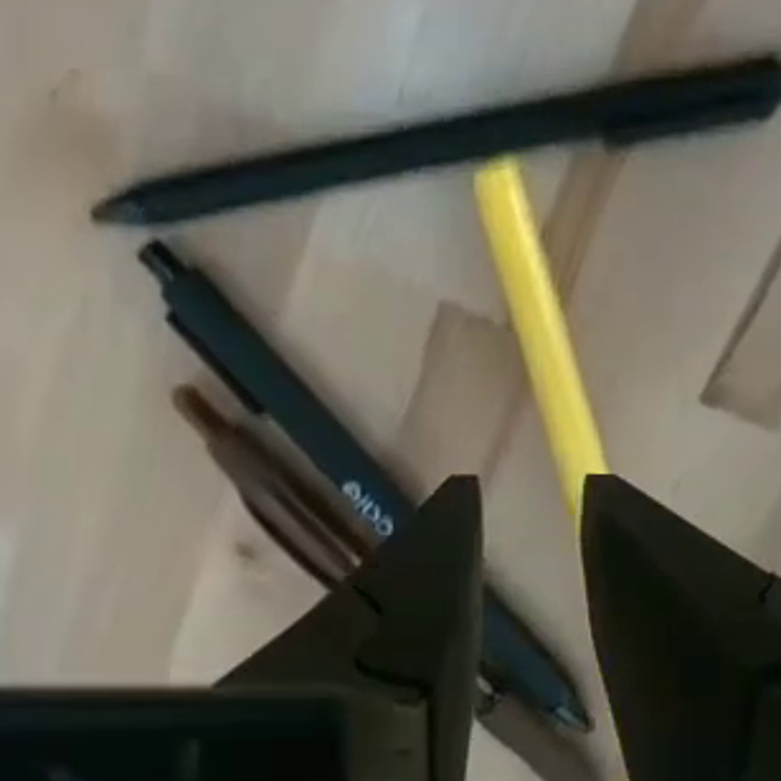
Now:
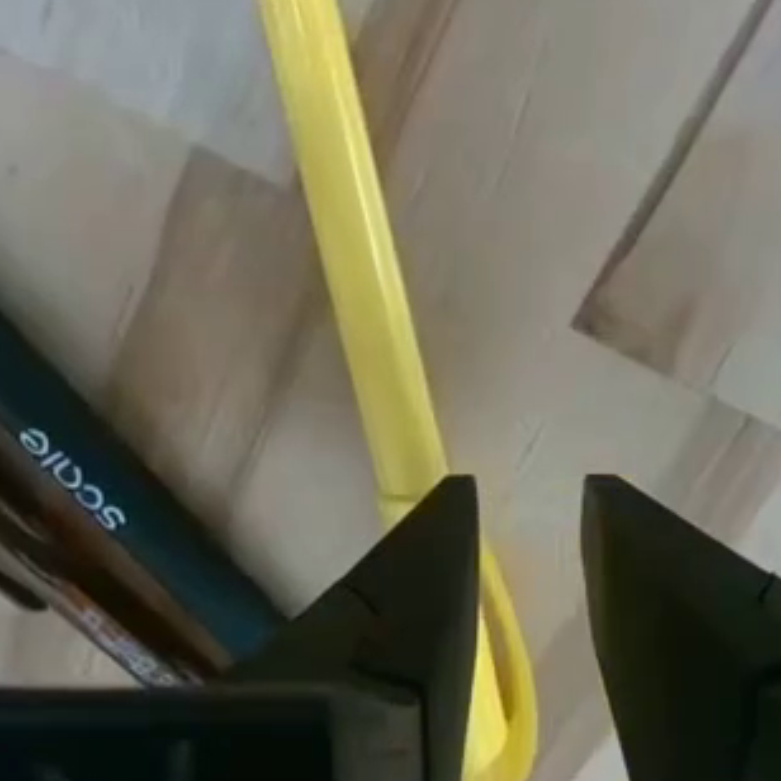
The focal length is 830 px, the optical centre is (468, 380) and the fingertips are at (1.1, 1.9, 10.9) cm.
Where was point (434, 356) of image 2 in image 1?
[605, 426]
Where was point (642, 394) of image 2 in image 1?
[756, 446]
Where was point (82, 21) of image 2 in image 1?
[376, 235]
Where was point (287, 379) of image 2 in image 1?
[505, 444]
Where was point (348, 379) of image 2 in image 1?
[547, 442]
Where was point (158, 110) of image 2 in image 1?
[419, 281]
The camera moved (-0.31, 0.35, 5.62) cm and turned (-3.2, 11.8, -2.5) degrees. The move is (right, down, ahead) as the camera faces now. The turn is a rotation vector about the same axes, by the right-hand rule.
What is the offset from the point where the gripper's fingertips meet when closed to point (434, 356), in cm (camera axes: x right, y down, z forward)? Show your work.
In image 1: (605, 426)
Lens distortion: small
Corrected for the turn = (605, 426) rotated by (3.2, -11.8, 2.5) degrees = (432, 381)
Shift in y = 381 - 356 = 25 px
Pixels from centre = 381 - 380 = 1 px
Depth = (focal length * move down - pixels from centre * move ahead) / shift = (830 * 0.35 - 1 * 5.62) / 25 = (290.5 - 5.62) / 25 = 284.88 / 25 = 11.4 cm
Right of the camera = (x - centre x) * depth / focal length = (434 - 468) * 11.4 / 830 = -0.5 cm
Down from the camera = (y - centre y) * depth / focal length = (356 - 380) * 11.4 / 830 = -0.3 cm
Offset = (right, down, depth) - fingertips = (-0.5, -0.3, 11.4) - (1.1, 1.9, 10.9) = (-1.6, -2.2, 0.5) cm
If I closed now, would that point be between the fingertips? no
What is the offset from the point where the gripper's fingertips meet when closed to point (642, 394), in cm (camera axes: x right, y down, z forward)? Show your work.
In image 1: (756, 446)
Lens distortion: small
Corrected for the turn = (756, 446) rotated by (3.2, -11.8, 2.5) degrees = (572, 406)
Shift in x = 572 - 642 = -70 px
Pixels from centre = 572 - 468 = 104 px
Depth = (focal length * move right - pixels from centre * move ahead) / shift = (830 * (-0.31) - 104 * 5.62) / (-70) = (-257.3 - 584.48) / (-70) = -841.78 / (-70) = 12.0 cm
Right of the camera = (x - centre x) * depth / focal length = (642 - 468) * 12.0 / 830 = 2.5 cm
Down from the camera = (y - centre y) * depth / focal length = (394 - 380) * 12.0 / 830 = 0.2 cm
Offset = (right, down, depth) - fingertips = (2.5, 0.2, 12.0) - (1.1, 1.9, 10.9) = (1.4, -1.7, 1.1) cm
If I closed now, would that point be between the fingertips? no
